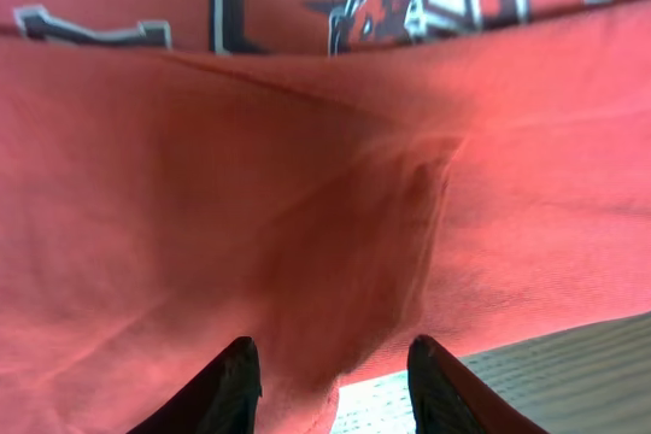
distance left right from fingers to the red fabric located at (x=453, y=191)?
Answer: 41mm to the right
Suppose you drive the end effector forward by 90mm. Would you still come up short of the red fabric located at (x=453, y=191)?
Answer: Nope
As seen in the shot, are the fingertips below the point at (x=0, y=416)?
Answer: Nope
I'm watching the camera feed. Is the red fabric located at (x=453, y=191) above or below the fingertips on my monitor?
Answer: Above
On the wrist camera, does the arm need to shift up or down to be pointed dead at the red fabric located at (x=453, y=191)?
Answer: Up
